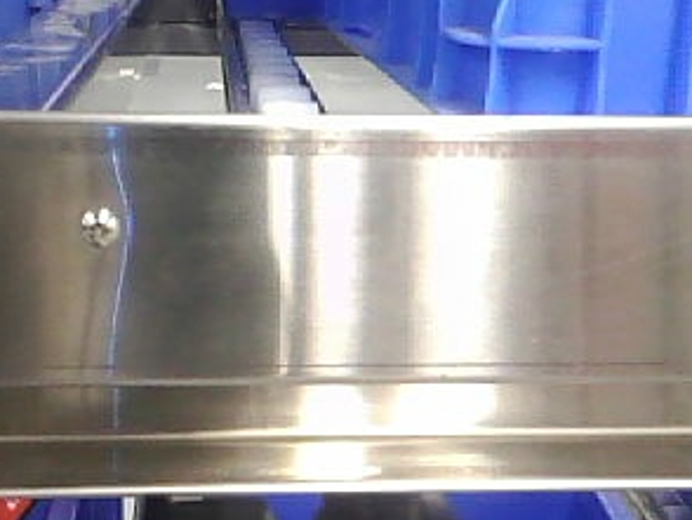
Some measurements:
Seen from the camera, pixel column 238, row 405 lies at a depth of 10.8 inches.
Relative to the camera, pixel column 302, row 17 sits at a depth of 29.3 inches.
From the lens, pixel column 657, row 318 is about 11.3 inches away.
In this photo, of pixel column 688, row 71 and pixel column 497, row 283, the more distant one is pixel column 688, row 71.
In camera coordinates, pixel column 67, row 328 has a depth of 10.6 inches.
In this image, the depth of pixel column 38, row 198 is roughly 10.2 inches.
